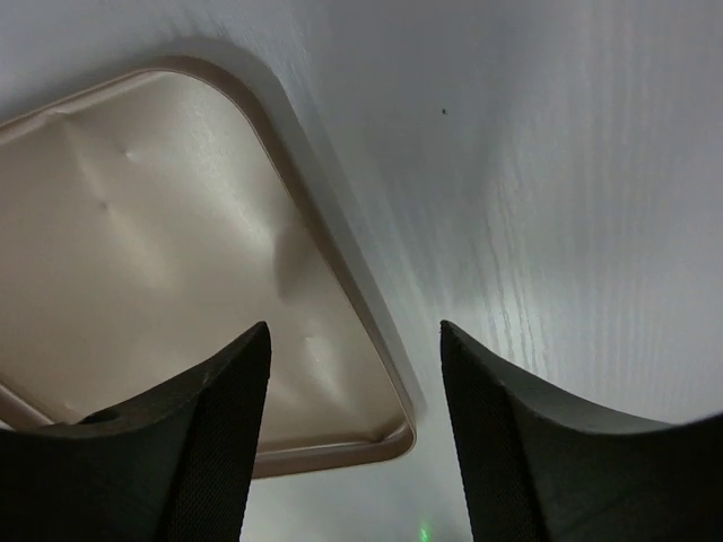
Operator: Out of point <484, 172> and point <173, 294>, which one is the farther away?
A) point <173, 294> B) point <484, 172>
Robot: A)
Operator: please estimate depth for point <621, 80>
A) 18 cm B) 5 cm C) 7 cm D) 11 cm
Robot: D)
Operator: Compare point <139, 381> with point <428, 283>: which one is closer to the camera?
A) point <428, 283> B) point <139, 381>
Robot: A)
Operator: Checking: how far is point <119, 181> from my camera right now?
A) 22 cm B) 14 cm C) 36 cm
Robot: B)
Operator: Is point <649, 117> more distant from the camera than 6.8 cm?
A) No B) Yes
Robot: B)
